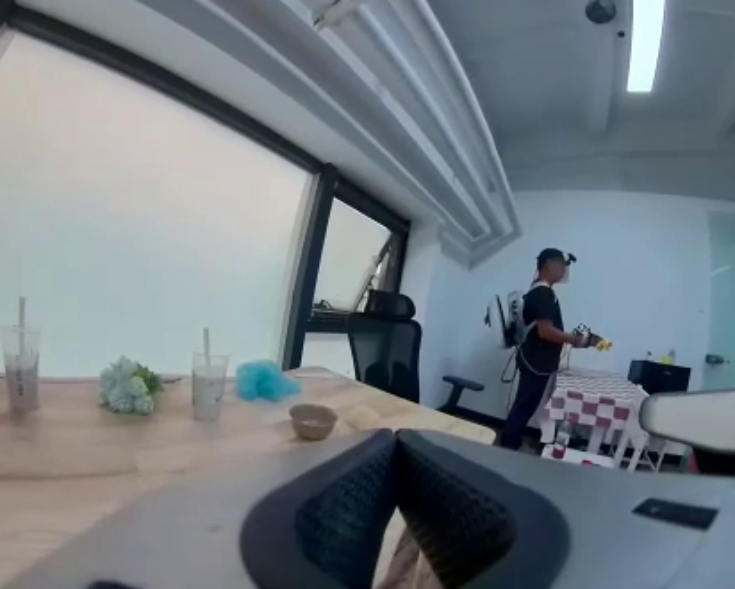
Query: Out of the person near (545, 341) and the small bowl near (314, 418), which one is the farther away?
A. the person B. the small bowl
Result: A. the person
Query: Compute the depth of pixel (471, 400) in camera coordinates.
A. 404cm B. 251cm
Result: B. 251cm
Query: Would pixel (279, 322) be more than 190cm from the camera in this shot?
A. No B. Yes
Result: A. No
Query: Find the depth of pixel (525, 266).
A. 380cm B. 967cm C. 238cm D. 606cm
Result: C. 238cm
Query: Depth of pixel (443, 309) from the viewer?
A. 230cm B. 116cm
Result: A. 230cm
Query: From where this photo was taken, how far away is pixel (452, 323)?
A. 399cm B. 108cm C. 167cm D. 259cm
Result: D. 259cm
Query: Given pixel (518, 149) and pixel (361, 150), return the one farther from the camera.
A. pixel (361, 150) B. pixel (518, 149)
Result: B. pixel (518, 149)
